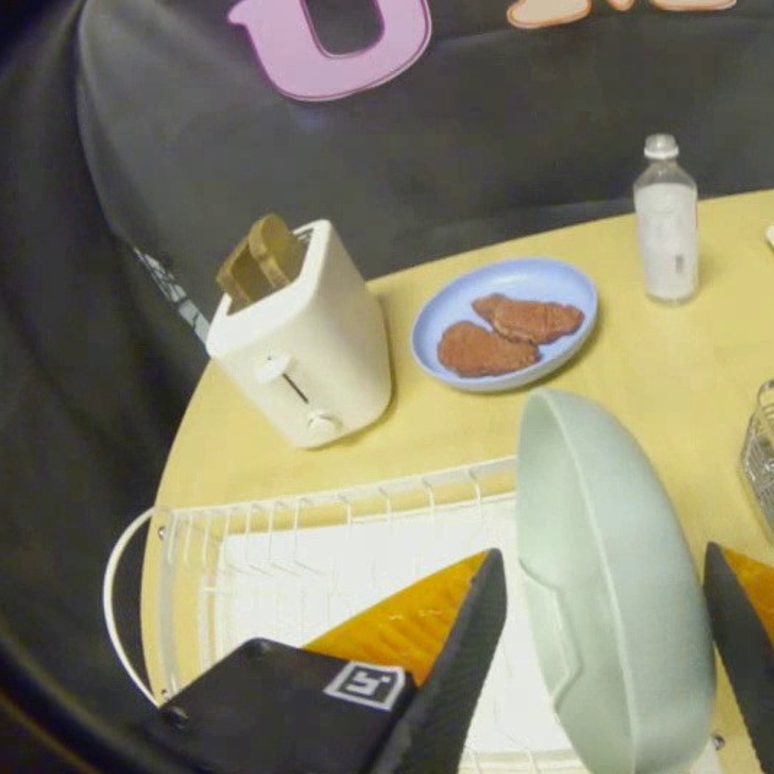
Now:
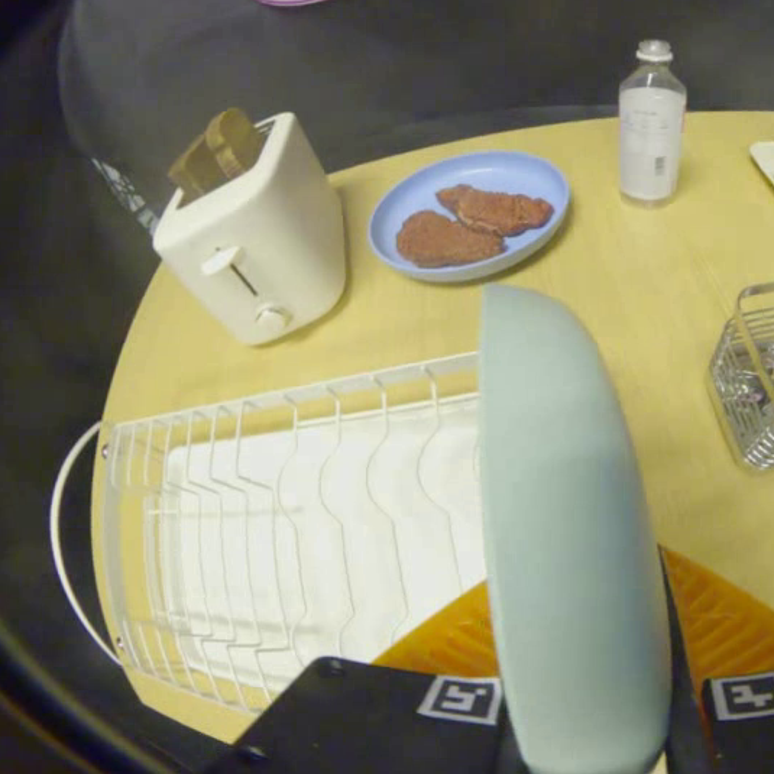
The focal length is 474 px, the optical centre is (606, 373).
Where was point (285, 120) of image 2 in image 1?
[323, 229]
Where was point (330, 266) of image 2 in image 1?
[376, 376]
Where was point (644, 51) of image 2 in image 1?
[651, 148]
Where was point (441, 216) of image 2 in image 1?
[478, 326]
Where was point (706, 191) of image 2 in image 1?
[727, 283]
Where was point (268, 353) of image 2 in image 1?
[320, 456]
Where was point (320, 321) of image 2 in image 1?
[369, 428]
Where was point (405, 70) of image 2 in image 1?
[431, 177]
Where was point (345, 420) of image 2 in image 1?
[397, 519]
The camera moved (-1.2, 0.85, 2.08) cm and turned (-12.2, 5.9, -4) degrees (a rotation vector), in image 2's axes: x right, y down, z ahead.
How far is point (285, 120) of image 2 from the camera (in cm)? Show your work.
In image 1: (323, 229)
Lens distortion: too large to triangulate
Depth ≈ 31.7 cm
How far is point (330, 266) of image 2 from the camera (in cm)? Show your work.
In image 1: (376, 376)
Lens distortion: too large to triangulate
Depth ≈ 35.9 cm
